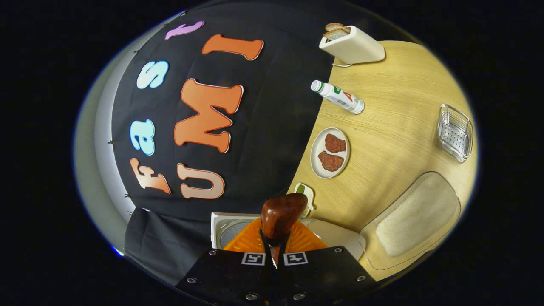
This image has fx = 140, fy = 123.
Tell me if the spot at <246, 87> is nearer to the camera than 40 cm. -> no
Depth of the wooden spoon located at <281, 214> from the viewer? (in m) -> roughly 0.083 m
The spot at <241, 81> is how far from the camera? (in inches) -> roughly 21.2 in
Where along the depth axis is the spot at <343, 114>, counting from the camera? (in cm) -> roughly 46.8 cm
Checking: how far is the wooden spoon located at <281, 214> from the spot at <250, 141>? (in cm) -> roughly 64.9 cm
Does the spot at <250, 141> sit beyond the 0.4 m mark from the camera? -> yes
